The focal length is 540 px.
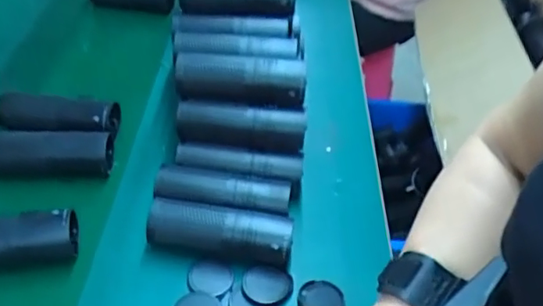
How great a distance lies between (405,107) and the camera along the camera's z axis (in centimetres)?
152.7

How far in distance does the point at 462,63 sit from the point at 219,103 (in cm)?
87.5

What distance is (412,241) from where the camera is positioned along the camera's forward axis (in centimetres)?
37.3

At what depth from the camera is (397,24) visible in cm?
166.0

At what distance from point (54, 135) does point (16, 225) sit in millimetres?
153

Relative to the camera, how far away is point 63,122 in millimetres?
767

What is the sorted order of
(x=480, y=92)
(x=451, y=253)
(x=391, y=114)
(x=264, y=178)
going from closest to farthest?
(x=451, y=253) < (x=264, y=178) < (x=480, y=92) < (x=391, y=114)

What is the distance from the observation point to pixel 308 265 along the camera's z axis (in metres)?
0.713

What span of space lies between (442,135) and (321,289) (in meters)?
0.517

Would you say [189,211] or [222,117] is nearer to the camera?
[189,211]

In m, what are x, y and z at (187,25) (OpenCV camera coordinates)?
(-0.116, -0.176, 0.746)

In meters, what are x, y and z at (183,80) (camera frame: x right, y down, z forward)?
(-0.109, -0.090, 0.673)

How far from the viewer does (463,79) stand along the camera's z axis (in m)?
1.350

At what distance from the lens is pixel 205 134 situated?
692 millimetres

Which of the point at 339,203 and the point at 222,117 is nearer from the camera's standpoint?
the point at 222,117

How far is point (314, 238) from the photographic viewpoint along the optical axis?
28.40 inches

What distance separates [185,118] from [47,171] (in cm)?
20.4

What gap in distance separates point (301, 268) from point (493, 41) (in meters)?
0.948

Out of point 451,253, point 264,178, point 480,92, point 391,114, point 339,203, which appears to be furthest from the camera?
point 391,114

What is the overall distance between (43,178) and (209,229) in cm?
26.9

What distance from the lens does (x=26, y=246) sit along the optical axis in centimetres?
58.8

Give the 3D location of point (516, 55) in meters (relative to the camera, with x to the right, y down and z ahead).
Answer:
(0.619, -0.245, 1.377)

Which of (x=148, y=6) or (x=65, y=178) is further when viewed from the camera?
(x=148, y=6)
